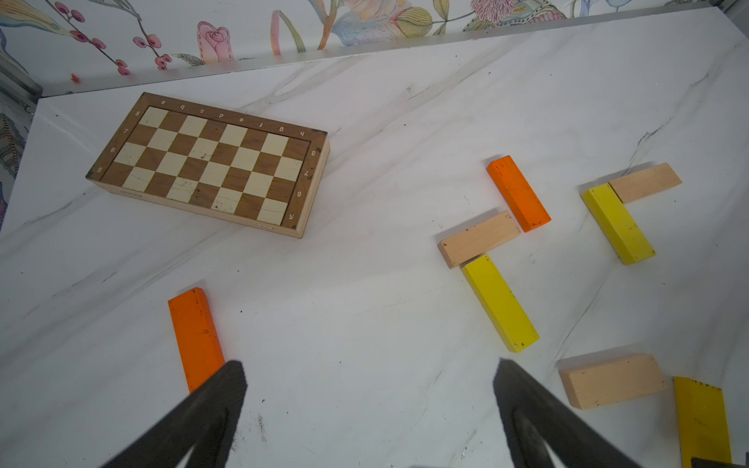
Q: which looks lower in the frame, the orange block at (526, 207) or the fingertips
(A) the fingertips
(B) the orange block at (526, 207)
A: A
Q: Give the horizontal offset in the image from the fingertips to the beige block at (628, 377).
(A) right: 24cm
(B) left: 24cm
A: A
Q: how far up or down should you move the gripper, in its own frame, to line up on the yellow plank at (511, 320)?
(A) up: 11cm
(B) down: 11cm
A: B
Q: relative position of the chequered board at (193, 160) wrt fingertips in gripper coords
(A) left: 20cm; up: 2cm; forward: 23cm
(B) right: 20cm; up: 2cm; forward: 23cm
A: A
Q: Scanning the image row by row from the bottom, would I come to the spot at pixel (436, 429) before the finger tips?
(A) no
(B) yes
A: B
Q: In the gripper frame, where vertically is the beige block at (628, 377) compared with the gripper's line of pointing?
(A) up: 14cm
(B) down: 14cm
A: B
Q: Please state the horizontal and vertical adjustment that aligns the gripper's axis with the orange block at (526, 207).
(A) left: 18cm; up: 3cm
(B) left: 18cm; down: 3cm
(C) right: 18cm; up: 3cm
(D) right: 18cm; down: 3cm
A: D
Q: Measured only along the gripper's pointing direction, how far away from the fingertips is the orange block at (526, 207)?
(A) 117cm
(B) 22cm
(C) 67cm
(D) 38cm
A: B
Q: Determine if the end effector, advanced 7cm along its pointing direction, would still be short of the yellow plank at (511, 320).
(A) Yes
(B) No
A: A
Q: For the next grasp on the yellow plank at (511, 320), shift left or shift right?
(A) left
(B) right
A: B
